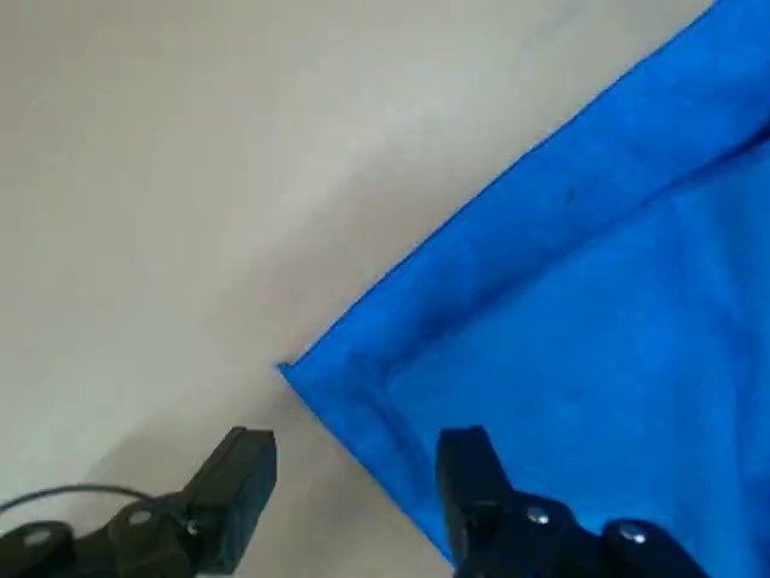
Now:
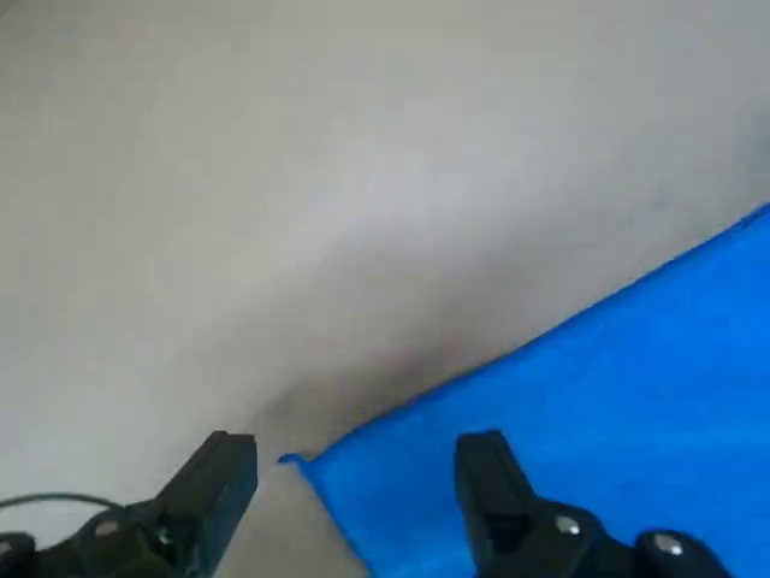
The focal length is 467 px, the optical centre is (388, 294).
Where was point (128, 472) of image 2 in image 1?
[15, 397]
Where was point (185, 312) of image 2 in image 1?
[38, 209]
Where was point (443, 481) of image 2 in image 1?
[358, 371]
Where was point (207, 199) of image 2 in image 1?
[31, 65]
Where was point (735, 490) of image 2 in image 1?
[709, 348]
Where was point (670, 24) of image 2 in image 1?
out of view
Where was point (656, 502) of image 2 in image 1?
[614, 372]
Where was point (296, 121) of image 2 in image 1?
out of view
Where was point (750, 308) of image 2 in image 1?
[719, 116]
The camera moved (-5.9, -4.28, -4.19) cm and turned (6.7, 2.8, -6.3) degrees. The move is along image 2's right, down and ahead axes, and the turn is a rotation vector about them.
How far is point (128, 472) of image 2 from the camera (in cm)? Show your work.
In image 1: (15, 397)
Lens distortion: small
Without the rotation = (15, 397) rotated by (-6.7, -2.8, 6.3) degrees = (-49, 415)
Shift in x = -49 - 128 = -177 px
Pixels from centre = -49 - 388 = -437 px
Depth = (focal length * move right - pixels from centre * move ahead) / shift = (467 * (-5.9) - (-437) * (-4.19)) / (-177) = (-2755.3 - 1831.03) / (-177) = -4586.33 / (-177) = 25.9 cm
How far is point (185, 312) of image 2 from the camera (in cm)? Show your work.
In image 1: (38, 209)
Lens distortion: small
Without the rotation = (38, 209) rotated by (-6.7, -2.8, 6.3) degrees = (17, 223)
Shift in x = 17 - 185 = -168 px
Pixels from centre = 17 - 388 = -371 px
Depth = (focal length * move right - pixels from centre * move ahead) / shift = (467 * (-5.9) - (-371) * (-4.19)) / (-168) = (-2755.3 - 1554.49) / (-168) = -4309.79 / (-168) = 25.7 cm
